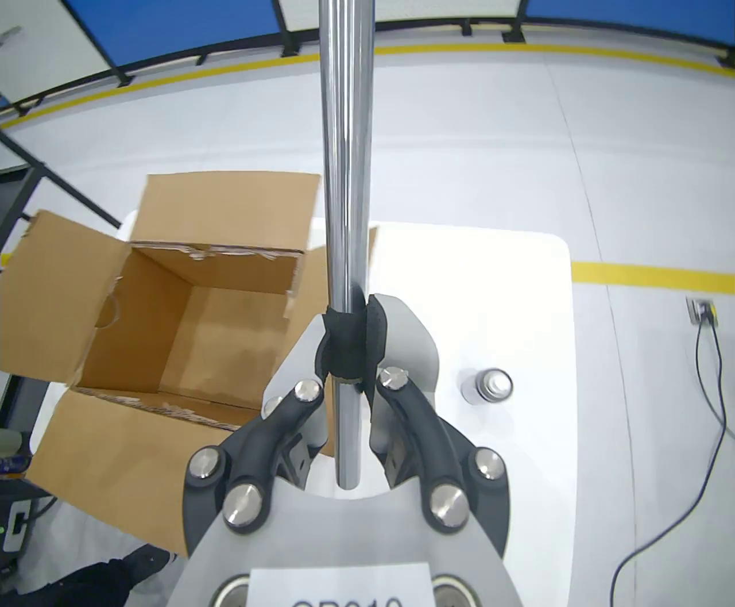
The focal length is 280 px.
Along the depth axis, the box located at (x=189, y=321) lies beyond the rod located at (x=345, y=143) by 17.4 in.
From the camera's viewpoint, the closer of the silver cap located at (x=488, y=387) and the point at (x=190, y=212) is the silver cap located at (x=488, y=387).
The real-world distance between the rod located at (x=345, y=143) and the silver cap located at (x=488, y=387) is approximately 13.6 in.
The point at (x=60, y=252) appears at a camera distance of 15.1 in.
From the viewpoint of this photo, the point at (x=601, y=486) is 32.4 in away.
In this image, the point at (x=447, y=26) is behind the point at (x=278, y=277) by roughly 53.0 in.
The point at (x=151, y=451) sits 11.6 in from the camera.
A string stretched from the point at (x=151, y=451) to the box located at (x=189, y=321) would measure 11.1 in.
